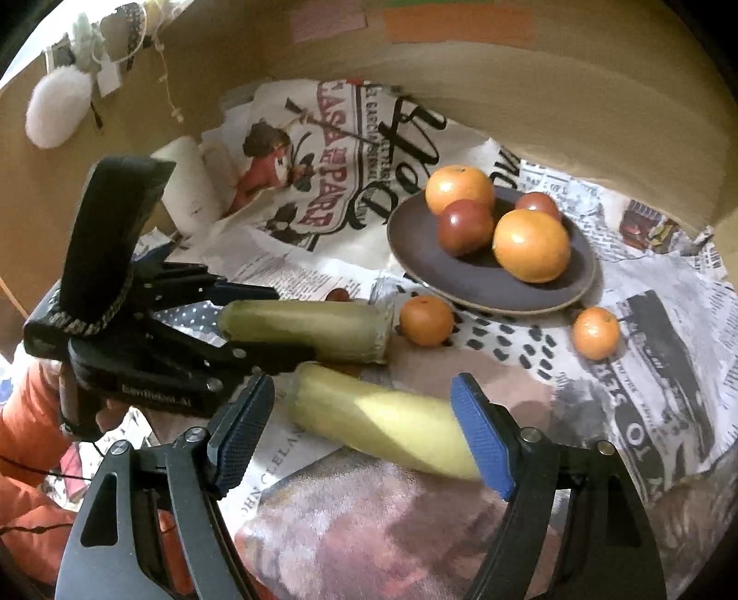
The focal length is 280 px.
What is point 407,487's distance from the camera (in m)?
0.121

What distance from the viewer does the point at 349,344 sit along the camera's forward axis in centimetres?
16.0

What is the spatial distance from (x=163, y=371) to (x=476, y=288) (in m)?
0.205

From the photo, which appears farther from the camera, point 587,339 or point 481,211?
point 481,211

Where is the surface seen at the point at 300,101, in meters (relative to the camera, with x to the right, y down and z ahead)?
(-0.079, -0.266, 0.295)

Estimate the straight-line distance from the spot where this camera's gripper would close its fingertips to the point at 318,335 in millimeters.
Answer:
47

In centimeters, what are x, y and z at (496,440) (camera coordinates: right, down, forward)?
(4.0, 3.9, 7.0)

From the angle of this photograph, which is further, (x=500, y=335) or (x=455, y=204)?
(x=455, y=204)

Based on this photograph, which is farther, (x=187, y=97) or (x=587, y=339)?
(x=187, y=97)

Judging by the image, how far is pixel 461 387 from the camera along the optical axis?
10.3 centimetres

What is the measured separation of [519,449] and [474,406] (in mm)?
25

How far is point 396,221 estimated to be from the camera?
256mm

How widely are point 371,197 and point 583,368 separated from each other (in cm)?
28.3

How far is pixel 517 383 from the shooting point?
150mm

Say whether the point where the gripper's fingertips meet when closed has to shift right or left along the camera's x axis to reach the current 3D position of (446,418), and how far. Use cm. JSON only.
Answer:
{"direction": "right", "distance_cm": 3.6}

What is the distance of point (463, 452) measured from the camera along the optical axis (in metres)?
0.103

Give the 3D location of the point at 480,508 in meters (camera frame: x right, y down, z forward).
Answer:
(0.059, 0.099, 0.104)

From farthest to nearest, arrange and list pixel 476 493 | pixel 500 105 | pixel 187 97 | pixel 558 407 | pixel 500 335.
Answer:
pixel 187 97, pixel 500 105, pixel 500 335, pixel 558 407, pixel 476 493

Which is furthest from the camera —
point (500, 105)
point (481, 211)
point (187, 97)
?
point (187, 97)

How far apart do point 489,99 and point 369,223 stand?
24.8cm

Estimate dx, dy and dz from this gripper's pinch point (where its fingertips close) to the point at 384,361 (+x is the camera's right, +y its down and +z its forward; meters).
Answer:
(0.014, -0.001, 0.048)

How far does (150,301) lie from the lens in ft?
0.471

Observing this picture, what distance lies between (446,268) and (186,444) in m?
0.210

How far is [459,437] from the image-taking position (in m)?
0.106

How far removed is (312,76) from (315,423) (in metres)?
0.526

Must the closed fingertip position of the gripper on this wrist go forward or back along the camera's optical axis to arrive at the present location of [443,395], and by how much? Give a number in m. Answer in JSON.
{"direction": "forward", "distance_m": 0.027}

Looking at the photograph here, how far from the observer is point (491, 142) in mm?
297
